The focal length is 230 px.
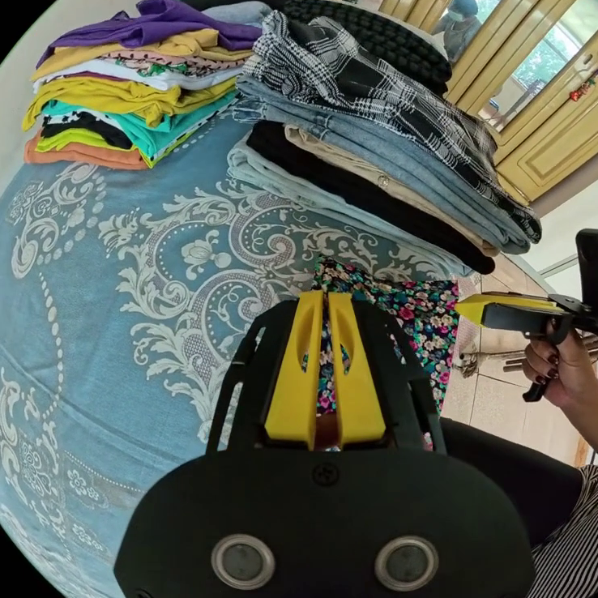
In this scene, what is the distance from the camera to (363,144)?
17.7 cm

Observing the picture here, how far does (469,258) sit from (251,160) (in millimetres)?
319

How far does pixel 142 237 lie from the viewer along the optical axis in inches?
9.74

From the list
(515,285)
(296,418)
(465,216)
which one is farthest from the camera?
(515,285)

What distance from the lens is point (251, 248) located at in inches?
10.43

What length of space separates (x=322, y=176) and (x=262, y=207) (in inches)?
3.42

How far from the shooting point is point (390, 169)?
0.185 m

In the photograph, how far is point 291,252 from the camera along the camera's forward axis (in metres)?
0.271

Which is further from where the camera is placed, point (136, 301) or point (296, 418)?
point (136, 301)

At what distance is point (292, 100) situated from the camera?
0.160m

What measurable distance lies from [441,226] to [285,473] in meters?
0.299

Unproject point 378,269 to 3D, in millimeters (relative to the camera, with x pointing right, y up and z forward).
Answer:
(101, 39, 281)

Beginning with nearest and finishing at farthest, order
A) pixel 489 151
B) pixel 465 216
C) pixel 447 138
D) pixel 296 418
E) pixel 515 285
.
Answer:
1. pixel 296 418
2. pixel 447 138
3. pixel 465 216
4. pixel 489 151
5. pixel 515 285

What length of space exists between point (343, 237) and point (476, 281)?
1227 mm

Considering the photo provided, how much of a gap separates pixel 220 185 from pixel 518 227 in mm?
394

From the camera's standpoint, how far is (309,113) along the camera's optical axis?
17.0cm

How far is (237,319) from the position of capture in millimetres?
239

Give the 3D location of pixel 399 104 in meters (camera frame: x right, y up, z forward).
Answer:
(0.079, 0.165, 0.138)

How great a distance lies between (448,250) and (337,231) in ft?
0.516

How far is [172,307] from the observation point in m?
0.231

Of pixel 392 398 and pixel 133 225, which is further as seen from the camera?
pixel 133 225

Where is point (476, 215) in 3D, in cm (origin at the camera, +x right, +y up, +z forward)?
(19.6, 9.7, 19.7)

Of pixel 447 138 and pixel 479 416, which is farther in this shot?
pixel 479 416
